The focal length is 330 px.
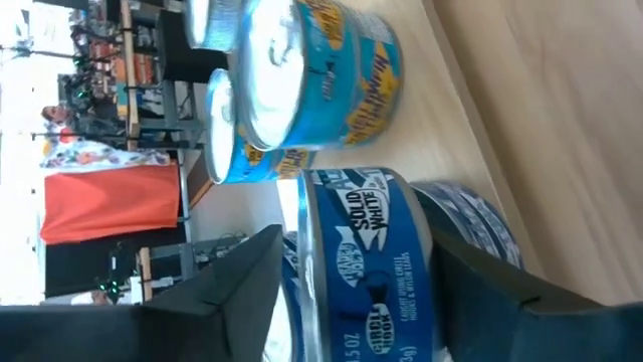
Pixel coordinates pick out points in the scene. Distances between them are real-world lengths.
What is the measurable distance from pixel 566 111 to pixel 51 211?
14.386 ft

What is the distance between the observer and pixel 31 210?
11.033ft

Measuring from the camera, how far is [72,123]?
3328mm

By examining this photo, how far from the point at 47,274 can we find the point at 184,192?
1.51 metres

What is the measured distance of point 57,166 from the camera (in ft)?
11.19

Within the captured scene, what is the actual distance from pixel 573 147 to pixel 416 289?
0.12 metres

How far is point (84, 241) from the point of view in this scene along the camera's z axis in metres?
3.41

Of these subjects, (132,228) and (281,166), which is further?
(132,228)

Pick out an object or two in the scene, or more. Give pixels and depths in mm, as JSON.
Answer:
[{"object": "blue-and-white tin", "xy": [367, 262], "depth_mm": 83}]

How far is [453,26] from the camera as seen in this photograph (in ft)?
0.65

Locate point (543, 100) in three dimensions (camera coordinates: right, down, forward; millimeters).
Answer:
(109, -42, 161)

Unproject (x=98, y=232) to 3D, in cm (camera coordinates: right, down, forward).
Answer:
(-245.9, 52.8, 352.8)

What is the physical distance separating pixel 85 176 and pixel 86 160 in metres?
0.18

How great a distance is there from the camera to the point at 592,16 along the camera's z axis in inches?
5.62

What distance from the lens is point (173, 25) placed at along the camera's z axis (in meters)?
3.04

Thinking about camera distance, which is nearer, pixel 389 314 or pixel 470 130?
pixel 389 314

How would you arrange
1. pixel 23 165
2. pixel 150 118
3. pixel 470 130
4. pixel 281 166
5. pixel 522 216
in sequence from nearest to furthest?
1. pixel 470 130
2. pixel 522 216
3. pixel 281 166
4. pixel 150 118
5. pixel 23 165

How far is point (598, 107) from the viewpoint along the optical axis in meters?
0.14
